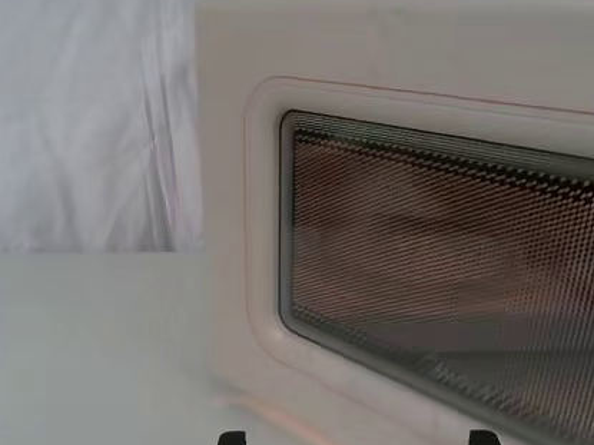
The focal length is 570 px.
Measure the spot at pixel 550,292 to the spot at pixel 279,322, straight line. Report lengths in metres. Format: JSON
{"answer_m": 0.158}
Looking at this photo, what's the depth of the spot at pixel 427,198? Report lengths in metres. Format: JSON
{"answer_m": 0.248}
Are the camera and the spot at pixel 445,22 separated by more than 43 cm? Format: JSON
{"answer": false}
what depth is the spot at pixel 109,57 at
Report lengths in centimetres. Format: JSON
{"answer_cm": 63.2}
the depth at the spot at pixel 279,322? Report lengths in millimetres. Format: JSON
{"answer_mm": 330}
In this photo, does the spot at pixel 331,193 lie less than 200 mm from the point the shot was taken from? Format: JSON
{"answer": false}
